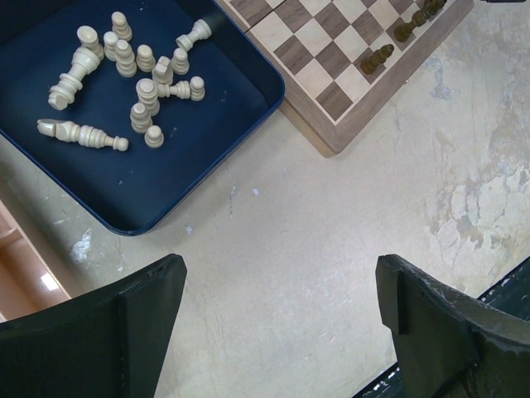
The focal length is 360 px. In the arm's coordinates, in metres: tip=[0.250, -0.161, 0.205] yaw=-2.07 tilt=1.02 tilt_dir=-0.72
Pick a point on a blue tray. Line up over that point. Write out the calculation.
Blue tray: pixel (12, 43)
Going straight down, the gripper lands at: (221, 259)
Gap right in the picture ≈ -0.174 m
Gap up in the picture ≈ 0.169 m
Picture right, in the arm's axes = (cos(yaw), sin(yaw)) = (cos(-2.07), sin(-2.07)) = (-0.479, -0.878)
Picture up, in the arm's axes = (-sin(yaw), cos(yaw)) = (0.878, -0.479)
Move = gap right × picture right + gap up × picture up = -0.174 × (-0.479, -0.878) + 0.169 × (0.878, -0.479) = (0.232, 0.072) m
New position = tip + move = (0.250, -0.161) + (0.232, 0.072) = (0.482, -0.089) m
Distance to move = √(0.232² + 0.072²) = 0.243 m
Lined up before moving (within 0.02 m)? 0.243 ≥ 0.02, so no
